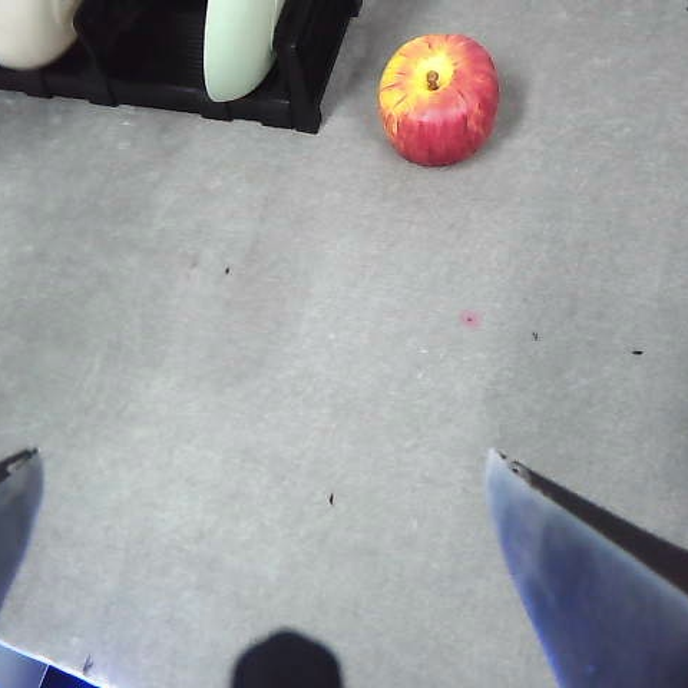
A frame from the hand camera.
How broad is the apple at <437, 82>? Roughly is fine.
~7 centimeters
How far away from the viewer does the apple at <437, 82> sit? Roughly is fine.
~37 centimeters
